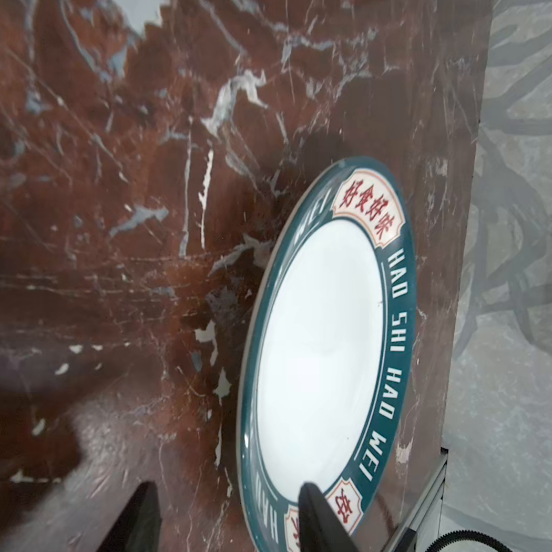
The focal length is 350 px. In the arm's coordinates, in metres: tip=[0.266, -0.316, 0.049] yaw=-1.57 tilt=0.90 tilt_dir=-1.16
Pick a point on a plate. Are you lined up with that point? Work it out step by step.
Plate: pixel (324, 376)
Where the gripper would land if it went straight down: (141, 452)
Gap right in the picture ≈ 0.118 m
Gap up in the picture ≈ -0.005 m, after correcting for the viewing angle (in raw pixels, the point is above the landing spot)
Picture right, in the arm's axes = (cos(yaw), sin(yaw)) = (cos(-1.57), sin(-1.57)) = (0.001, -1.000)
Picture up, in the arm's axes = (-sin(yaw), cos(yaw)) = (1.000, 0.001)
Move = gap right × picture right + gap up × picture up = 0.118 × (0.001, -1.000) + (-0.005) × (1.000, 0.001) = (-0.005, -0.118) m
Goal = tip + move = (0.266, -0.316) + (-0.005, -0.118) = (0.261, -0.434) m
Distance to move = √((-0.005)² + (-0.118)²) = 0.118 m
Lined up (within 0.02 m)? 0.118 ≥ 0.02, so no
